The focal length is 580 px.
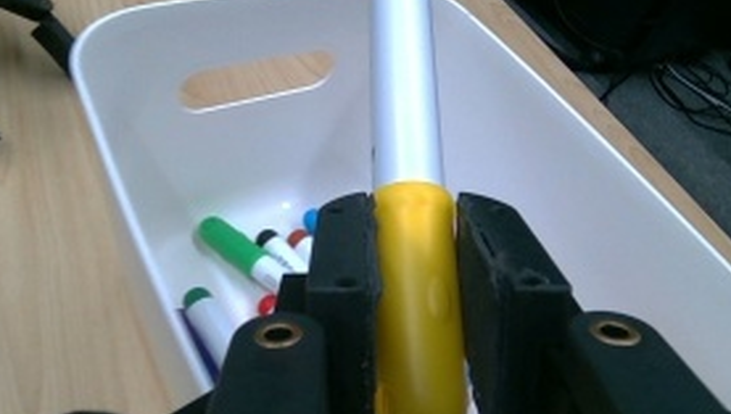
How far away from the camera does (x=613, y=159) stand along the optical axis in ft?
0.777

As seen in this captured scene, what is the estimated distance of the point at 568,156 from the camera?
0.255 metres

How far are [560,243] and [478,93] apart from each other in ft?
0.275

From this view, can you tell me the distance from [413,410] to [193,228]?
26.8 cm

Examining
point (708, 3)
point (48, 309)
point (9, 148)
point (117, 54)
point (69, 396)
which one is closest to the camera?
point (117, 54)

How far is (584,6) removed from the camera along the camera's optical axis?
5.425 ft

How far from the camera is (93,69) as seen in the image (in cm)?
20.8

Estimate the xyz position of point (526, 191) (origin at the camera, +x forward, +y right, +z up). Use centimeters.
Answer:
(28.2, 7.9, 0.8)

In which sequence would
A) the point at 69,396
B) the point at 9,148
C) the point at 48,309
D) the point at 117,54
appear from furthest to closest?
the point at 9,148
the point at 48,309
the point at 69,396
the point at 117,54

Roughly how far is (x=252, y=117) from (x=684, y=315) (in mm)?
220

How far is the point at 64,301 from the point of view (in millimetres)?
297

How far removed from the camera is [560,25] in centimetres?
173.3

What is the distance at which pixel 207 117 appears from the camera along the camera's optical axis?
0.285 m

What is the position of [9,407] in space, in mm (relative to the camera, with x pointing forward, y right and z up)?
(261, -163, -92)

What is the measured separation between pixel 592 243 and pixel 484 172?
0.068 meters

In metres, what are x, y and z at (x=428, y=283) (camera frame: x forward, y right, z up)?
(0.092, 0.010, -0.012)

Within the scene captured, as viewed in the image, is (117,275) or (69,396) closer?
(69,396)

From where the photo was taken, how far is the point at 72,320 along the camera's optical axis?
0.958 ft

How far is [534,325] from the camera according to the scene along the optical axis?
0.228ft

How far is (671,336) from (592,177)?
7.3cm

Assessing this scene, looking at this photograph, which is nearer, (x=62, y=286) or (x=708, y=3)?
(x=62, y=286)

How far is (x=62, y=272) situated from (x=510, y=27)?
448mm

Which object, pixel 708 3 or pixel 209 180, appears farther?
pixel 708 3
